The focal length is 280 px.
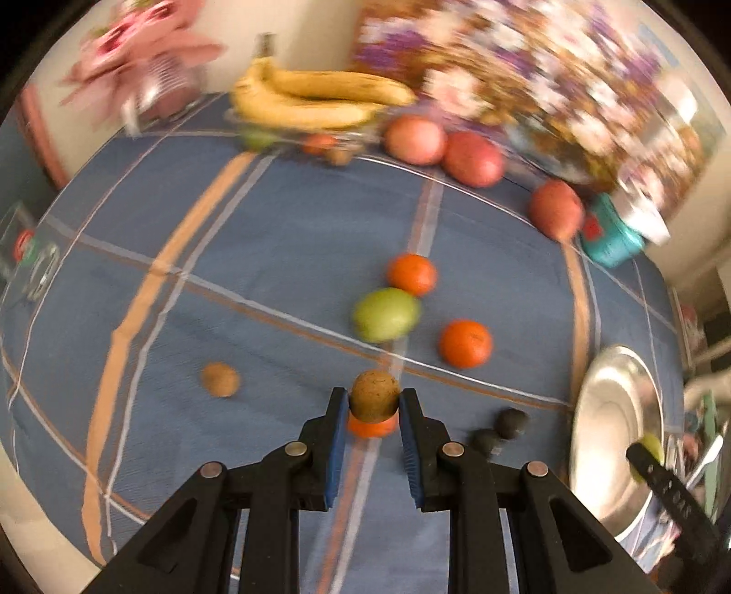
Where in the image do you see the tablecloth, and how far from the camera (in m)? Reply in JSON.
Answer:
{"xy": [274, 238], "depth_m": 0.238}

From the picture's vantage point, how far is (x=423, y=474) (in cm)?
6.7

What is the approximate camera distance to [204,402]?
0.579ft

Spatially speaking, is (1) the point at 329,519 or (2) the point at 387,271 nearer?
(1) the point at 329,519

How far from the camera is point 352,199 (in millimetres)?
269

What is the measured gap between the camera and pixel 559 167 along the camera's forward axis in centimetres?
29.5

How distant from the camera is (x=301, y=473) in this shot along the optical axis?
0.070 m

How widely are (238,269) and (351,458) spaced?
0.178 meters

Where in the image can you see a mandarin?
(370, 426)

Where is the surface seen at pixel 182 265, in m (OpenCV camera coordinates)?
(-0.171, -0.051, 0.213)

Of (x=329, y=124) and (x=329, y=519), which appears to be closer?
(x=329, y=519)

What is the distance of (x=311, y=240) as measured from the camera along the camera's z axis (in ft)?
0.796

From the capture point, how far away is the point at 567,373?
234mm

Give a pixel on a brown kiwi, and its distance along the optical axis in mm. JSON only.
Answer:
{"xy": [374, 395], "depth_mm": 121}

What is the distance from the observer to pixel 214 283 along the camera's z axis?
0.697 ft

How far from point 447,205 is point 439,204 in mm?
11

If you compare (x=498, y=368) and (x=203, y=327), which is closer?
(x=203, y=327)

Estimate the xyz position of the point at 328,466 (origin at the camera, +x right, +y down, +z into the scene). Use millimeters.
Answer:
(-12, 41, 72)

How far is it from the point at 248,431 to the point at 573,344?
0.319 m

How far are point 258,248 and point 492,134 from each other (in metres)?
0.337

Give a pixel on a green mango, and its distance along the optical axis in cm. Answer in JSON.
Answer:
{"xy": [386, 314], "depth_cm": 19.4}
